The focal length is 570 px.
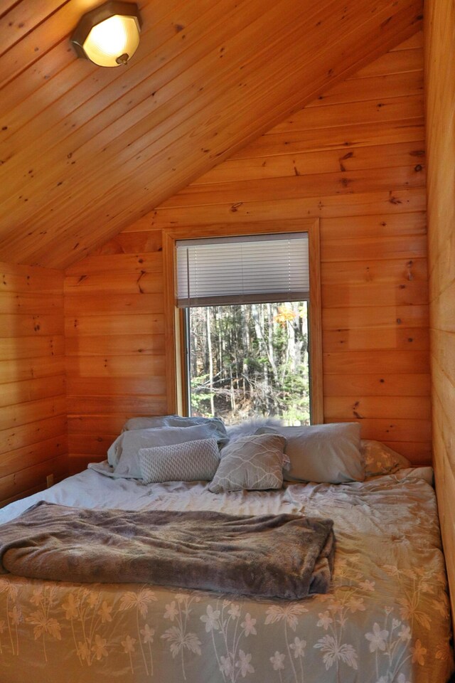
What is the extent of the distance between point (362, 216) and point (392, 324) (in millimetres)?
657

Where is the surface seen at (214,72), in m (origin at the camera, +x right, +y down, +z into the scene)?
(-0.06, -1.21, 2.54)

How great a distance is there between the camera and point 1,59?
1.83 m

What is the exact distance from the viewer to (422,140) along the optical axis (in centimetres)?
325

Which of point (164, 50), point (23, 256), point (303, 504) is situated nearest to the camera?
point (164, 50)

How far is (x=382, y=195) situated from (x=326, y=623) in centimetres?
242

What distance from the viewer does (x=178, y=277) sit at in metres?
3.64

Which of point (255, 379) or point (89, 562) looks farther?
point (255, 379)

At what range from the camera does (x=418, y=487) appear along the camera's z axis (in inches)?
109

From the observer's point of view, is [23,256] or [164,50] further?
[23,256]

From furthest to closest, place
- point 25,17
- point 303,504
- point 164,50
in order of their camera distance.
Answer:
point 303,504, point 164,50, point 25,17

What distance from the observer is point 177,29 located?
2.15 meters

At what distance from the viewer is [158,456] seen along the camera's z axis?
122 inches

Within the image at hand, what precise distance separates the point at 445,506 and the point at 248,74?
2.11 metres

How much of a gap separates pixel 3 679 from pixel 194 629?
2.23 ft

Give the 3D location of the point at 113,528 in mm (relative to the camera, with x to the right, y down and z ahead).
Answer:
(-456, 746, 2262)

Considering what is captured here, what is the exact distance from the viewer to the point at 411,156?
326 centimetres

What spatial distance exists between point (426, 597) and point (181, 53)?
2.19m

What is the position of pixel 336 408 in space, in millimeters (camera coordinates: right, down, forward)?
(653, 402, 3389)

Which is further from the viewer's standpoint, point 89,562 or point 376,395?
point 376,395

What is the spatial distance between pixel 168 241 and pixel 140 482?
4.94ft

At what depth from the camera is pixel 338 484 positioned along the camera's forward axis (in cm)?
293

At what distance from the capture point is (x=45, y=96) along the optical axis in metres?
2.11
